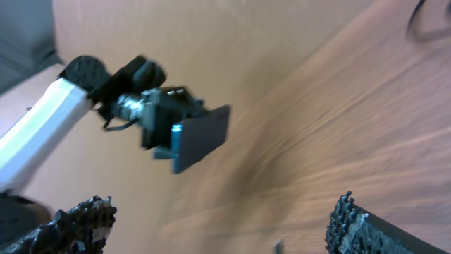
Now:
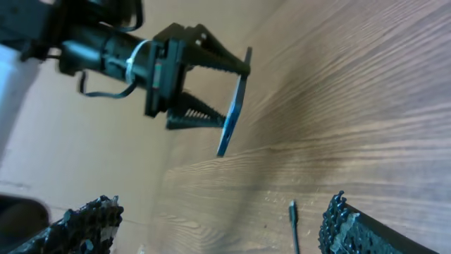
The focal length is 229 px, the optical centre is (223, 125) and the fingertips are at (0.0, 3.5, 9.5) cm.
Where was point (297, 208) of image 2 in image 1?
[282, 248]
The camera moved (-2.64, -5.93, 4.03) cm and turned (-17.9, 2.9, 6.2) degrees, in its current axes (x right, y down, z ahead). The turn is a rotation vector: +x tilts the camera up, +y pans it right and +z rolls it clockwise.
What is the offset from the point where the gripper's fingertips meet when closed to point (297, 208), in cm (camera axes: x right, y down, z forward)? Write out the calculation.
In image 1: (282, 248)
Lens distortion: small
Corrected for the turn = (282, 248) rotated by (17.9, -2.9, -6.2) degrees = (272, 161)
Parallax in y = 161 - 208 = -47 px
Pixels from centre = 161 - 125 = 36 px
Depth = (focal length * move down - pixels from centre * move ahead) / parallax = (229 * (-5.93) - 36 * 4.03) / (-47) = (-1357.97 - 145.08) / (-47) = -1503.05 / (-47) = 32.0 cm
Right of the camera = (x - centre x) * depth / focal length = (297 - 223) * 32.0 / 229 = 10.3 cm
Down from the camera = (y - centre y) * depth / focal length = (208 - 125) * 32.0 / 229 = 11.6 cm
From the fingertips = (right, down, depth) - fingertips = (10.3, 11.6, 32.0) - (0.0, 3.5, 9.5) = (10.3, 8.1, 22.5) cm
Would the fingertips close on that exact spot? no
